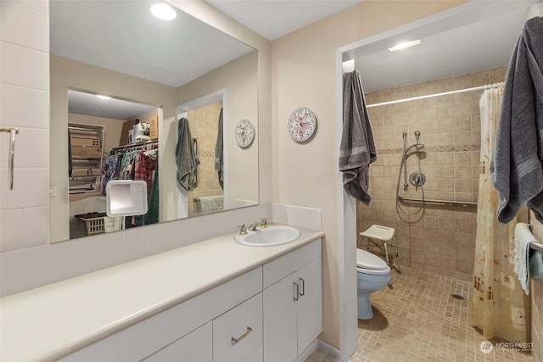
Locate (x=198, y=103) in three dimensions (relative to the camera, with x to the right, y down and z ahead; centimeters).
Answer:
(-49, -52, 156)

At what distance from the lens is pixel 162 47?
134 cm

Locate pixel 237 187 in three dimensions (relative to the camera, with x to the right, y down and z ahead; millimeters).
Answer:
(-263, 52, 1777)

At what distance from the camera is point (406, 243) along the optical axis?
2926 mm

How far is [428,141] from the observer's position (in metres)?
2.73

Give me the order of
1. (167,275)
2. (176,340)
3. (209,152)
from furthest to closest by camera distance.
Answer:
(209,152), (167,275), (176,340)

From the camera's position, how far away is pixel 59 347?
0.60m

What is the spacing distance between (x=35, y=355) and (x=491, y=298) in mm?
2600

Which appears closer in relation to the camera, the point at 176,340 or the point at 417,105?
the point at 176,340

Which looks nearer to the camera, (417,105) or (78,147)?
(78,147)

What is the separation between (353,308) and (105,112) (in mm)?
1902

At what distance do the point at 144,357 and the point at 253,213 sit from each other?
3.76 feet

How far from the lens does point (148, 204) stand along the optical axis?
1.26 metres

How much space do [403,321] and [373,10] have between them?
90.8 inches

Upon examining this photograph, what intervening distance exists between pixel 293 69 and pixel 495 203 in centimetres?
190

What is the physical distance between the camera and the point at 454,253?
261cm

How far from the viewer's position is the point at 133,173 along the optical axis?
122 cm

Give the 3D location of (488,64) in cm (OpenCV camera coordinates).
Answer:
(213, -114, 228)

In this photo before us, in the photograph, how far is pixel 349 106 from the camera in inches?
58.5

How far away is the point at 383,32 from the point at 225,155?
127 cm

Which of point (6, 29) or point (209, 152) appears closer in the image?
point (6, 29)

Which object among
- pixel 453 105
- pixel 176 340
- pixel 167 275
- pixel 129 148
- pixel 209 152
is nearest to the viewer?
pixel 176 340

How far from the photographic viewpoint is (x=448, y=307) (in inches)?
83.0
